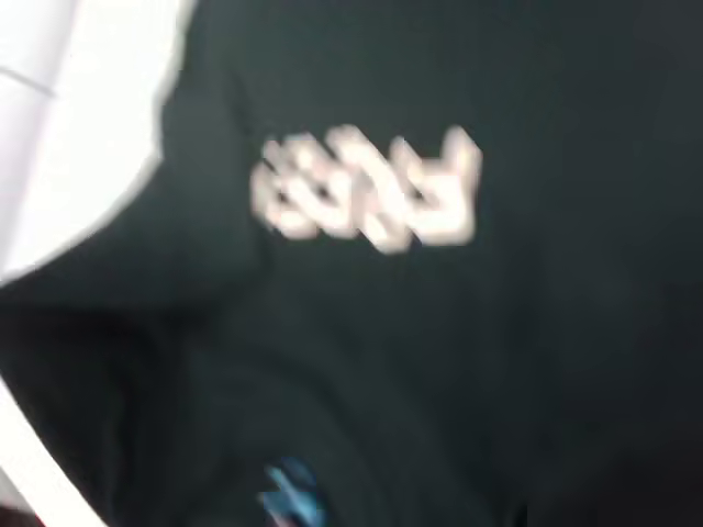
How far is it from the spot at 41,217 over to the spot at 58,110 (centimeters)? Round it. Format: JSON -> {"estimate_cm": 14}
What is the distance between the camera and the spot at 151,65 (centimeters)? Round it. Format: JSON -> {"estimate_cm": 61}
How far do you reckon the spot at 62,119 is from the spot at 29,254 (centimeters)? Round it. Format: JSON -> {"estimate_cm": 16}
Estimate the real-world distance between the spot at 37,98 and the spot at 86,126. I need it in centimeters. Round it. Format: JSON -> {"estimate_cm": 18}
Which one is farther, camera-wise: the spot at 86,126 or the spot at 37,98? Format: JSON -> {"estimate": "spot at 37,98"}
